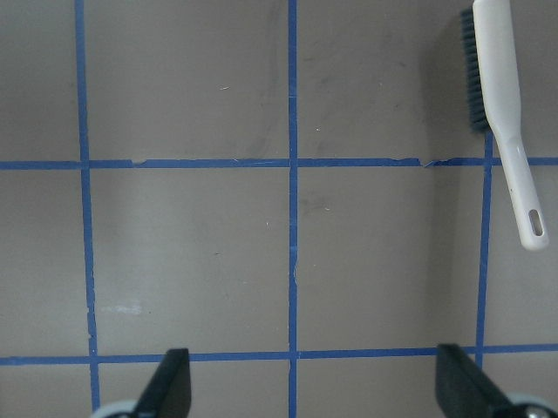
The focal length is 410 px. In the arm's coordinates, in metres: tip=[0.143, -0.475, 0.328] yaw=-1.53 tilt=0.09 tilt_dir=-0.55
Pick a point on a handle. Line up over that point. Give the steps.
Handle: pixel (534, 234)
Where the gripper would land: (280, 250)
Offset right in the picture ≈ 0.257 m
Offset up in the picture ≈ 0.019 m
Picture right, in the arm's axes = (cos(yaw), sin(yaw)) = (cos(-1.53), sin(-1.53)) = (0.041, -0.999)
Picture up, in the arm's axes = (-sin(yaw), cos(yaw)) = (0.999, 0.041)
Move = offset right × picture right + offset up × picture up = 0.257 × (0.041, -0.999) + 0.019 × (0.999, 0.041) = (0.030, -0.256) m
New position = tip + move = (0.143, -0.475) + (0.030, -0.256) = (0.173, -0.731) m
Length of the move = √(0.030² + (-0.256)²) = 0.258 m
Lined up to begin with (within 0.02 m)? 0.258 ≥ 0.02, so no
